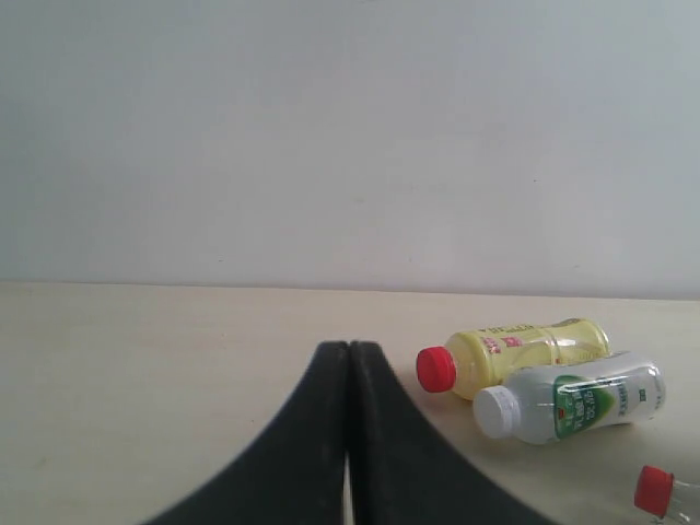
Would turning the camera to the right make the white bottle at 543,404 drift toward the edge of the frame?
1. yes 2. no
2.
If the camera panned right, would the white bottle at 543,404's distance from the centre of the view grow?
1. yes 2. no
2.
